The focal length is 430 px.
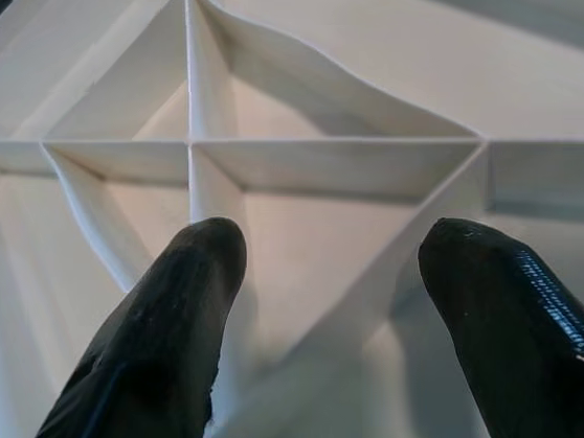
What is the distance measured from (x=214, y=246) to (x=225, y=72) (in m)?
0.106

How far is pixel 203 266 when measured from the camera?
0.077m

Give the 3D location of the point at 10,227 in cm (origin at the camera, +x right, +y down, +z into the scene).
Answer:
(-12.7, 0.4, 19.3)

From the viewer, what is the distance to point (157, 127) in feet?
0.601

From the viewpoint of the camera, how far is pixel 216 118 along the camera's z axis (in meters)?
0.156

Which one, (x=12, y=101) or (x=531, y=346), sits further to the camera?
(x=12, y=101)

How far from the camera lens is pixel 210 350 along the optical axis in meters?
0.077

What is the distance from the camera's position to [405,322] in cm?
11.0

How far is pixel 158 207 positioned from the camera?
16.4 cm

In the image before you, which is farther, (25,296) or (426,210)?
(25,296)

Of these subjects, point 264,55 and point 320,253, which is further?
point 264,55

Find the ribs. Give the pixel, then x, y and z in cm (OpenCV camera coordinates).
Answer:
(275, 152), at (-0.5, -2.1, 13.0)

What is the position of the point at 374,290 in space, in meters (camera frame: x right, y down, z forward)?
(0.022, 0.019, 0.112)

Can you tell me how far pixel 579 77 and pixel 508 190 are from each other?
0.038m

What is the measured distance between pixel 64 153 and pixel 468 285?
16.9 centimetres

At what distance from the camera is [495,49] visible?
0.402 ft

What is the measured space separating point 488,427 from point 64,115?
193 mm

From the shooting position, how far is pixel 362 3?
14.7 centimetres
